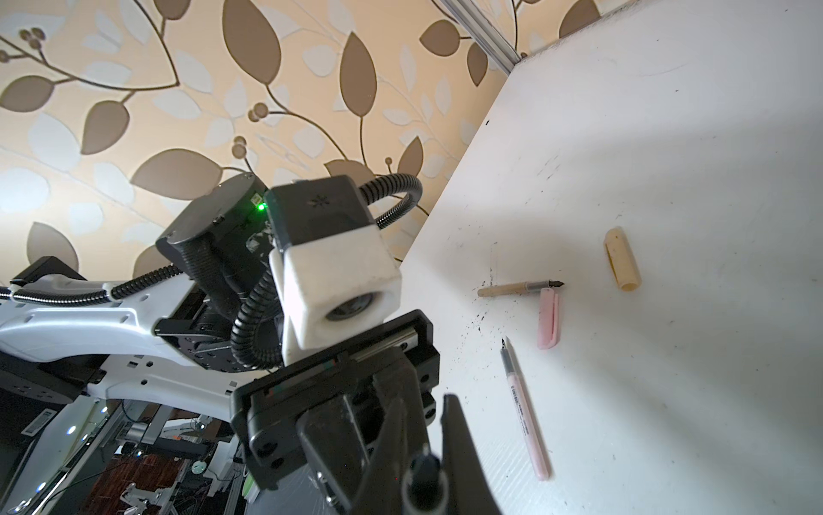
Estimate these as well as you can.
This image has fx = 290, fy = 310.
How far ahead along the tool axis is the tan pen at x=530, y=286 from the TCP in centimeters?
approx. 21 centimetres
How far is the tan pen at x=530, y=286 laterally from where the fingertips are in centimeters?
right: 12 centimetres
